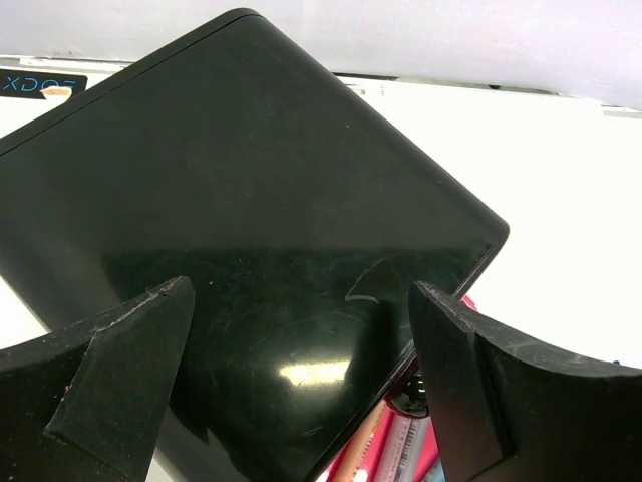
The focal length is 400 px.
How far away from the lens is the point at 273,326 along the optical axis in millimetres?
155

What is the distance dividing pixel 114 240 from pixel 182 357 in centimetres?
5.6

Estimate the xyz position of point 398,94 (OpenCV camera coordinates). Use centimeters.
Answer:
(9.9, -17.4, 45.7)

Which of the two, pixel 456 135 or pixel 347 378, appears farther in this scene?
pixel 456 135

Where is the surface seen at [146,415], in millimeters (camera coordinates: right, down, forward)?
(-48, 49, 111)

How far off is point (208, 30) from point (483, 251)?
18.1 cm

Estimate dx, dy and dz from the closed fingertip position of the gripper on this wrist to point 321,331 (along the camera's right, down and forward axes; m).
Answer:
(0.009, 0.018, 0.007)

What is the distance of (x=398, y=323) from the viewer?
0.162m

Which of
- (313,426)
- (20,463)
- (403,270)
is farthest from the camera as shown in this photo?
(403,270)

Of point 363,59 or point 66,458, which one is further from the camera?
point 363,59

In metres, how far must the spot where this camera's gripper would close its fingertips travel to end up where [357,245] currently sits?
0.038

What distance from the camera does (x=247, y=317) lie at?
15.6cm

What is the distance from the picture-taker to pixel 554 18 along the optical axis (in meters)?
0.417

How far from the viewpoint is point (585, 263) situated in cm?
40.6

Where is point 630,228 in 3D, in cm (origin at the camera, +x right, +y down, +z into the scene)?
(35.2, -1.8, 43.2)

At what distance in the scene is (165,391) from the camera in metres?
0.124

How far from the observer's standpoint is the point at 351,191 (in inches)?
7.22

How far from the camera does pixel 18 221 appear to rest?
158 millimetres

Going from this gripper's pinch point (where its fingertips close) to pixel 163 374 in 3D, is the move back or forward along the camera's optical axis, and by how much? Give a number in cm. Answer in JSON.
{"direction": "back", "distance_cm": 2.7}

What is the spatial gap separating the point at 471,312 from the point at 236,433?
93 millimetres

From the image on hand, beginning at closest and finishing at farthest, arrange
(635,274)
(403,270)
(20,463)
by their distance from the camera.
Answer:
(20,463) → (403,270) → (635,274)

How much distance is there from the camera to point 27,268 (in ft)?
0.510

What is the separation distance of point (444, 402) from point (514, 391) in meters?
0.042

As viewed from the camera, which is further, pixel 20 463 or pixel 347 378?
pixel 347 378

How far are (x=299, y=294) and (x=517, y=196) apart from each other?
35.6cm

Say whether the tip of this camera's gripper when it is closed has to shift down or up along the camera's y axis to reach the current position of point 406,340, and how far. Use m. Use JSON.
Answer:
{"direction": "down", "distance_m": 0.022}

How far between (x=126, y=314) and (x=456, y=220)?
146 millimetres
